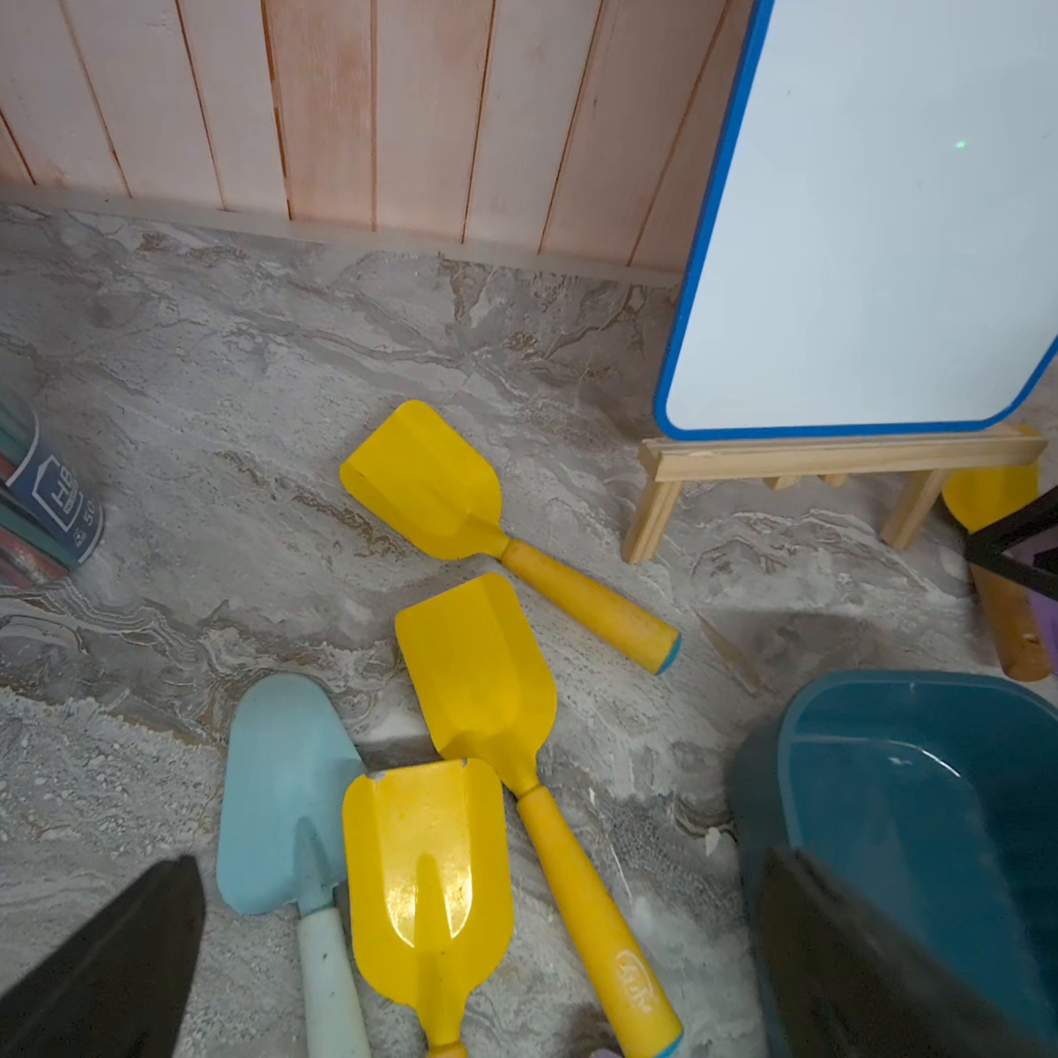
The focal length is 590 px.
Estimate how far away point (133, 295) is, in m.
0.385
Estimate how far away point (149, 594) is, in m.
0.304
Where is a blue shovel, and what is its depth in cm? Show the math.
Pixel: (293, 762)
Edges: (216, 867), (345, 865)
Size in pixels = √((345 - 216)² + (867 - 865)²) = 129 px
Actual size ≈ 5.3 cm
Distance from the camera = focal length · actual size / size in pixels = 590 · 5.3 / 129 = 24.2 cm
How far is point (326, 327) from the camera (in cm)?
39.7
